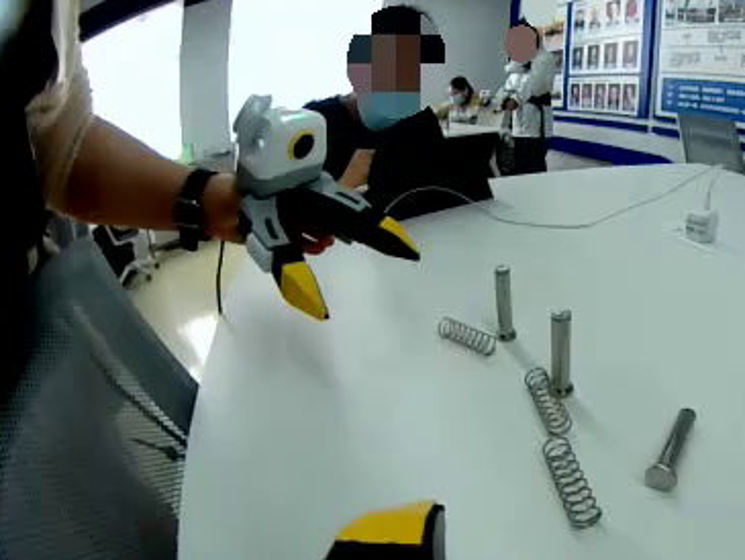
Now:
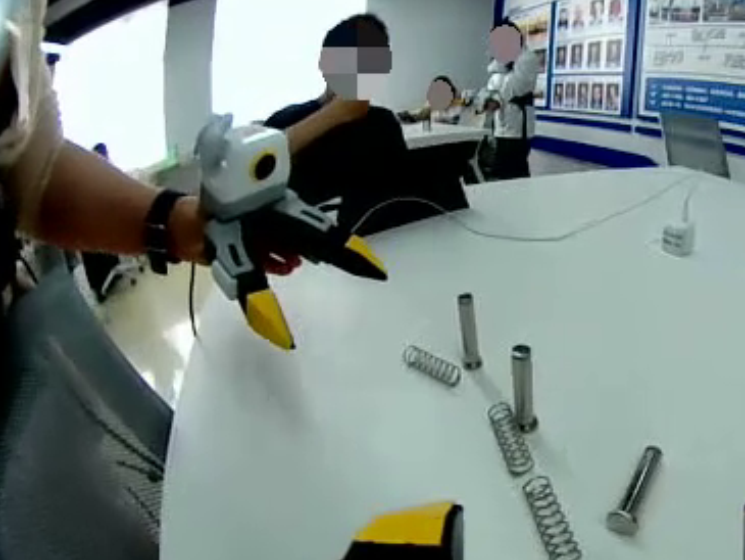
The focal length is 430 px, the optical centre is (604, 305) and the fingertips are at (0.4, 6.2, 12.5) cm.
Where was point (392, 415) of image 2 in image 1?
[425, 384]
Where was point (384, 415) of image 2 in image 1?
[417, 384]
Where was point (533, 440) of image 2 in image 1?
[570, 403]
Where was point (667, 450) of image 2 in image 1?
[700, 413]
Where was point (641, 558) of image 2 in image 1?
[670, 517]
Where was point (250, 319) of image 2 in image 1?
[284, 291]
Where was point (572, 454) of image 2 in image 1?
[605, 417]
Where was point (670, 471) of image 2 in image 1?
[702, 433]
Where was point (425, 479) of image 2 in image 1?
[453, 446]
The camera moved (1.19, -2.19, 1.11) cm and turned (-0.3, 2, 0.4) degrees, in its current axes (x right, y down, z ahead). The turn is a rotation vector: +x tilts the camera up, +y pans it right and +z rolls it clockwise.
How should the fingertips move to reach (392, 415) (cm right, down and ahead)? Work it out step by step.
Same point in image 1: (425, 384)
Lens distortion: too large to triangulate
Depth by eye ≈ 25.6 cm
Right of the camera ≈ -14.2 cm
Down from the camera ≈ 7.4 cm
From the fingertips = (right, down, depth) − fingertips = (-14.2, 7.4, 25.6) − (0.4, 6.2, 12.5) = (-14.6, 1.2, 13.1) cm
Between the fingers? no
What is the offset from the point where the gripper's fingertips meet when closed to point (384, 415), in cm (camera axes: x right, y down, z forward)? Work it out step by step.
Same point in image 1: (417, 384)
Lens distortion: too large to triangulate
Depth by eye ≈ 25.4 cm
Right of the camera ≈ -14.7 cm
Down from the camera ≈ 7.4 cm
From the fingertips = (right, down, depth) − fingertips = (-14.7, 7.4, 25.4) − (0.4, 6.2, 12.5) = (-15.1, 1.2, 12.9) cm
Between the fingers? no
